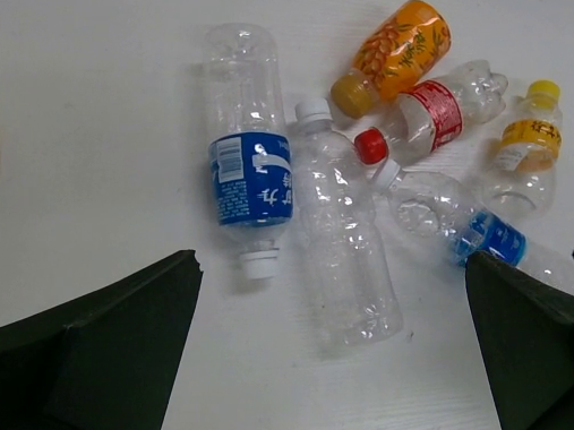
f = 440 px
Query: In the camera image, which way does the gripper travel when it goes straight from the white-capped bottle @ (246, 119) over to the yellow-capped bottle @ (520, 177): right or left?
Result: right
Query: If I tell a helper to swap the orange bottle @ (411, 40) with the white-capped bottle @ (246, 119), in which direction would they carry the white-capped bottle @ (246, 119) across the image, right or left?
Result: right
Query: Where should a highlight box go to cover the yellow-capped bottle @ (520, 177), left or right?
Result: right
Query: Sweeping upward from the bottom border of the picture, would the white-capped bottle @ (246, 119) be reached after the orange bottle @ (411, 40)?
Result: no
